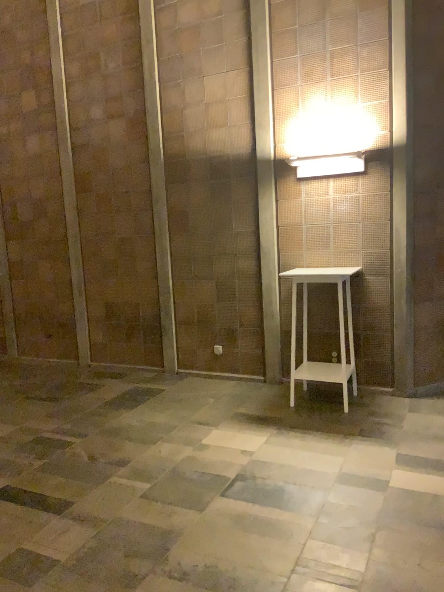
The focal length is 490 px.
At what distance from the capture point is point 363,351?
15.0ft

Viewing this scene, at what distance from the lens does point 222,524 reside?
8.59 ft

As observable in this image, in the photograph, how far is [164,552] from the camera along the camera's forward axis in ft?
7.95

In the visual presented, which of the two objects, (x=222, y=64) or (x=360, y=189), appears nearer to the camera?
(x=360, y=189)

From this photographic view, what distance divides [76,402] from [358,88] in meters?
3.82

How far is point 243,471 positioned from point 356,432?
3.37ft

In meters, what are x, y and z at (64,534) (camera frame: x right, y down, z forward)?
(-0.83, 1.29, 2.60)

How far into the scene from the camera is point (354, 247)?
449 cm

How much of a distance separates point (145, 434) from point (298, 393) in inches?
60.9

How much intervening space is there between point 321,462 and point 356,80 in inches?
125

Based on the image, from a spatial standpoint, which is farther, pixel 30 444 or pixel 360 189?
pixel 360 189

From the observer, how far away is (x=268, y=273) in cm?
483

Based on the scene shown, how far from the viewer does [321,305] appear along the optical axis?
457 cm

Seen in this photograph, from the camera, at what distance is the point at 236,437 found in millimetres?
3715

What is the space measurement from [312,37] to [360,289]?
2.31 meters

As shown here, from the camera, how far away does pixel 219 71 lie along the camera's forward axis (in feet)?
15.8

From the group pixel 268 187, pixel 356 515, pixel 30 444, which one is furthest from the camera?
pixel 268 187

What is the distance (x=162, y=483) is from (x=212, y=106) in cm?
356

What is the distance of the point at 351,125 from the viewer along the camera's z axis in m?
4.34

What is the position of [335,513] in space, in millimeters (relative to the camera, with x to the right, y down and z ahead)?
(622, 1218, 2670)

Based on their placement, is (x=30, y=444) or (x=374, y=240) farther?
(x=374, y=240)

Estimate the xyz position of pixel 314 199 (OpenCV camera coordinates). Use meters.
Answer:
(0.87, -0.84, 4.57)

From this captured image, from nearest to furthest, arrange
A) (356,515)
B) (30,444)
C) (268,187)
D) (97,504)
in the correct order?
1. (356,515)
2. (97,504)
3. (30,444)
4. (268,187)
